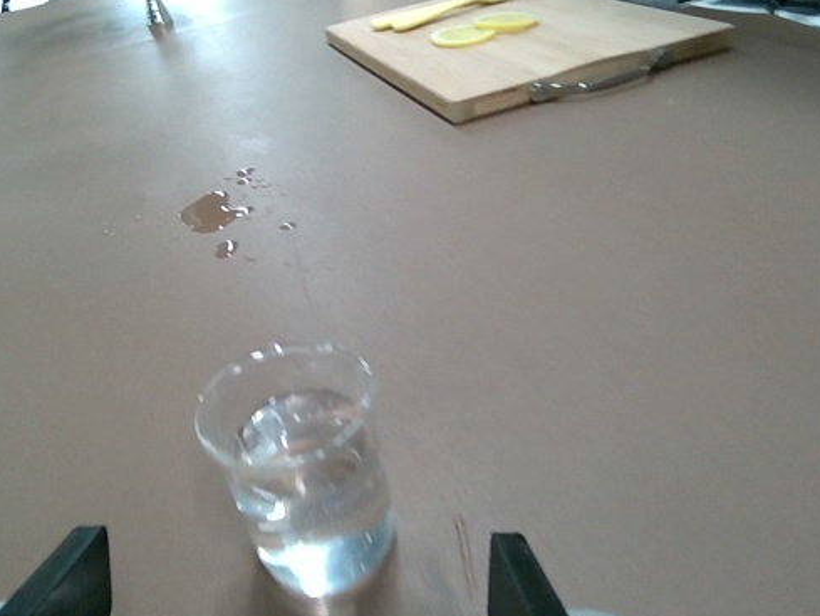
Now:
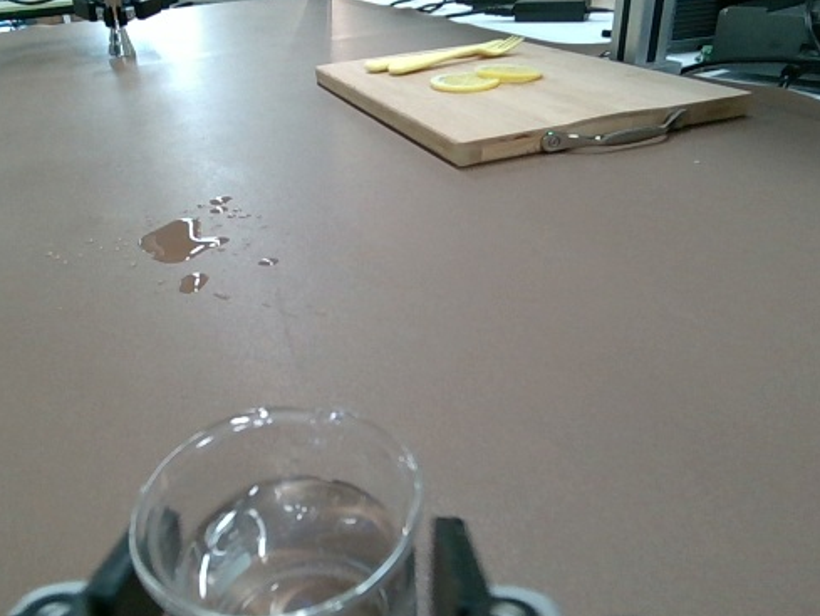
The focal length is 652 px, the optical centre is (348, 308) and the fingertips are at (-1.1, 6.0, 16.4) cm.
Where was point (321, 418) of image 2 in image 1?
[316, 349]
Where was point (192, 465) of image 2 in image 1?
[232, 389]
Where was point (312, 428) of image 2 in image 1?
[310, 356]
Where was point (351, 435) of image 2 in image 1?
[336, 360]
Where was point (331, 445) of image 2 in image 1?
[322, 367]
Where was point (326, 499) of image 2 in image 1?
[321, 406]
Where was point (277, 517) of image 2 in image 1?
[292, 420]
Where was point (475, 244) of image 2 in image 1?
[463, 197]
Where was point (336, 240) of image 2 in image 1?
[344, 202]
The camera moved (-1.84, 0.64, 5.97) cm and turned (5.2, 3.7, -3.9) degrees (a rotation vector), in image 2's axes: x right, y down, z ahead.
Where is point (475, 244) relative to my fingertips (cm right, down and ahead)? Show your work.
Same point in image 1: (463, 197)
Lens distortion: small
Without the rotation = (463, 197) rotated by (-5.2, -3.7, 3.9) degrees = (424, 264)
Shift in x = 424 - 475 = -51 px
Pixels from centre = 424 - 348 = 76 px
Depth = (focal length * move right - pixels from centre * move ahead) / shift = (652 * (-1.84) - 76 * 5.97) / (-51) = (-1199.68 - 453.72) / (-51) = -1653.4 / (-51) = 32.4 cm
Right of the camera = (x - centre x) * depth / focal length = (475 - 348) * 32.4 / 652 = 6.3 cm
Down from the camera = (y - centre y) * depth / focal length = (244 - 308) * 32.4 / 652 = -3.2 cm
Offset = (right, down, depth) - fingertips = (6.3, -3.2, 32.4) - (-1.1, 6.0, 16.4) = (7.4, -9.2, 16.0) cm
Would the fingertips close on that exact spot? no
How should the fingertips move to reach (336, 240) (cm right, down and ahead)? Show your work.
Same point in image 1: (344, 202)
Lens distortion: small
Without the rotation = (344, 202) rotated by (-5.2, -3.7, 3.9) degrees = (307, 260)
Shift in x = 307 - 336 = -29 px
Pixels from centre = 307 - 348 = -41 px
Depth = (focal length * move right - pixels from centre * move ahead) / shift = (652 * (-1.84) - (-41) * 5.97) / (-29) = (-1199.68 - (-244.77)) / (-29) = -954.91 / (-29) = 32.9 cm
Right of the camera = (x - centre x) * depth / focal length = (336 - 348) * 32.9 / 652 = -0.6 cm
Down from the camera = (y - centre y) * depth / focal length = (240 - 308) * 32.9 / 652 = -3.4 cm
Offset = (right, down, depth) - fingertips = (-0.6, -3.4, 32.9) - (-1.1, 6.0, 16.4) = (0.5, -9.4, 16.5) cm
Would the fingertips close on that exact spot? no
